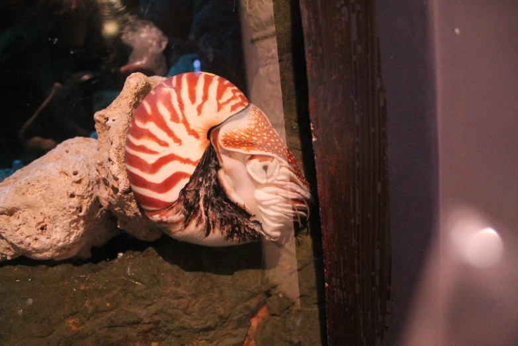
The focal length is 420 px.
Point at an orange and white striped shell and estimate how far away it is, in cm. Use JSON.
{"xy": [211, 164], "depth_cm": 41.7}
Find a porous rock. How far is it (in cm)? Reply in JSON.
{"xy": [115, 158], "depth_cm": 41.4}
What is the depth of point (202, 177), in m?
0.414
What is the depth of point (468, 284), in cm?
32.7
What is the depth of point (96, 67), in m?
0.488
